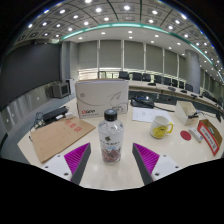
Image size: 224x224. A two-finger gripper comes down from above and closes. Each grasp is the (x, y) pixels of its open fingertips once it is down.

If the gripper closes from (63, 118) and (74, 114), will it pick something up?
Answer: Yes

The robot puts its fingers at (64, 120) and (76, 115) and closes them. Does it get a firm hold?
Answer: No

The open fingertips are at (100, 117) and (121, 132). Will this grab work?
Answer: Yes

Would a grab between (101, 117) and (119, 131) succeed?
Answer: Yes

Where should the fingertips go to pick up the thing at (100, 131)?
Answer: [[92, 125], [119, 117]]

